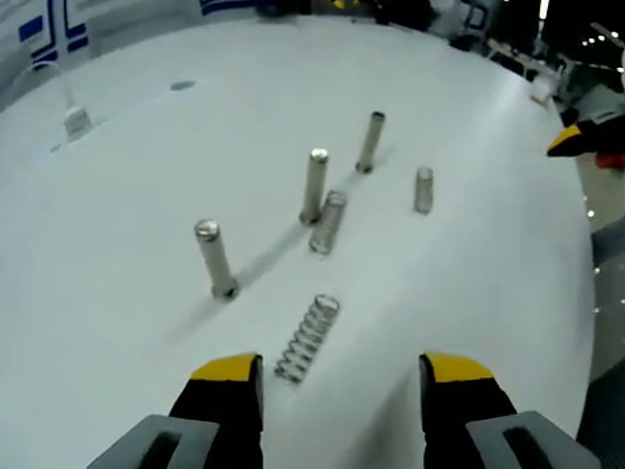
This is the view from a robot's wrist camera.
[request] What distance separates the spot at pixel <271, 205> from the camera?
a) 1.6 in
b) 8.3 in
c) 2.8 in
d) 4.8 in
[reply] b) 8.3 in
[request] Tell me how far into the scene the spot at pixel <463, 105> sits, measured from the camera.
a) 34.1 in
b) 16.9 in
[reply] b) 16.9 in
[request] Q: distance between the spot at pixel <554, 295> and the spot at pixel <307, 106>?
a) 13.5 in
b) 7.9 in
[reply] a) 13.5 in
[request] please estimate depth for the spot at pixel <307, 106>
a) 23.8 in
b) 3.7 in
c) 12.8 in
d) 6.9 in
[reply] c) 12.8 in
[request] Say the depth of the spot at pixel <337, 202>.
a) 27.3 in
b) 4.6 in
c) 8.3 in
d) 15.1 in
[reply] c) 8.3 in
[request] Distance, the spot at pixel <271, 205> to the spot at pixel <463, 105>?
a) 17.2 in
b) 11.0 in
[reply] a) 17.2 in
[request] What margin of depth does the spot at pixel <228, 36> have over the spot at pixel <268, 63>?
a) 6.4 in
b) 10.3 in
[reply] a) 6.4 in
